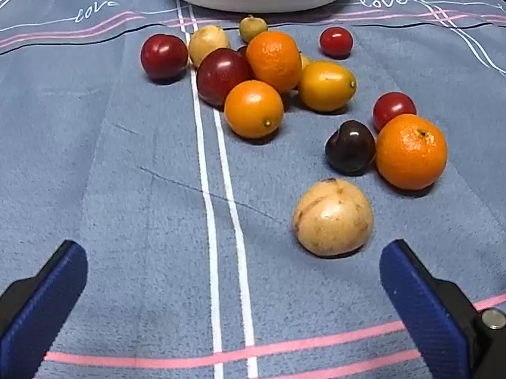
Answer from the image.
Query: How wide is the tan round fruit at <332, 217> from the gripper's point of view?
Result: The real-world width of the tan round fruit at <332, 217> is close to 0.039 m.
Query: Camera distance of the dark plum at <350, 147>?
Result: Along the camera's viewing axis, the dark plum at <350, 147> is 0.200 m out.
